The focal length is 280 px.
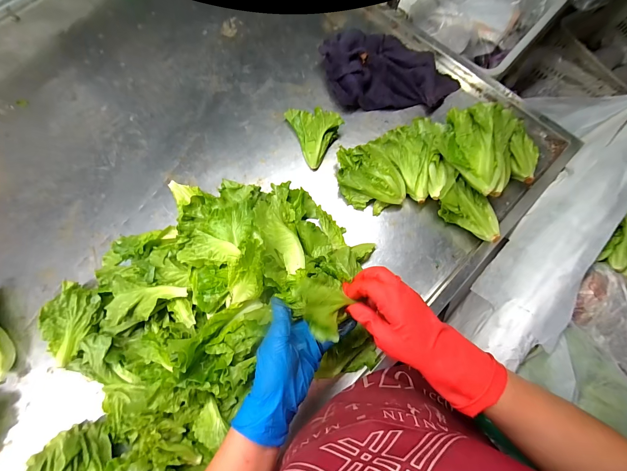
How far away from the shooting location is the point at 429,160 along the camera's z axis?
0.469 meters

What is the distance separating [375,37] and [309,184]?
317 millimetres

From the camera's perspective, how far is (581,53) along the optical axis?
1.201 meters

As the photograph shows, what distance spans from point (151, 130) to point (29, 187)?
23.9 cm

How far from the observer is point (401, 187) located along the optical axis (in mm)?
487

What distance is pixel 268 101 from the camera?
0.568 metres

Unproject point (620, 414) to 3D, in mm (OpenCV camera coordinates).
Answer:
(400, 233, 367)

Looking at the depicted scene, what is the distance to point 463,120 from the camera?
432 millimetres

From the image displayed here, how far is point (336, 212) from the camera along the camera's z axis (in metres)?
0.520

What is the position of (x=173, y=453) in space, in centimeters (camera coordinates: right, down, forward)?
(-18.6, 28.9, 37.3)

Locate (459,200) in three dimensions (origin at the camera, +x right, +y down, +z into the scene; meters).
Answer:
(0.239, -0.056, 0.461)

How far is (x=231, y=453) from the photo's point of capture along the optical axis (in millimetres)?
280

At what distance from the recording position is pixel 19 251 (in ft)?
1.599

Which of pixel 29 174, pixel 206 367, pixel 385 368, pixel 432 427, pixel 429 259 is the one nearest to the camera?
pixel 432 427

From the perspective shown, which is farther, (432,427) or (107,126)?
(107,126)

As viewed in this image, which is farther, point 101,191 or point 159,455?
point 101,191

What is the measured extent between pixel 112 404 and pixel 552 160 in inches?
33.33

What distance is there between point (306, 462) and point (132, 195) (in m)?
0.503

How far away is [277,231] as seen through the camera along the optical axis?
1.390ft

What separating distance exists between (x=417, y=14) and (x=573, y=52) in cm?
99.3

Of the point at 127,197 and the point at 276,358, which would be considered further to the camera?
the point at 127,197

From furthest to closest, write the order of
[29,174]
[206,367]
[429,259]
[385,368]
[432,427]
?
[29,174] > [429,259] > [385,368] > [206,367] > [432,427]

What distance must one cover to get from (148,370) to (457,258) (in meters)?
0.496
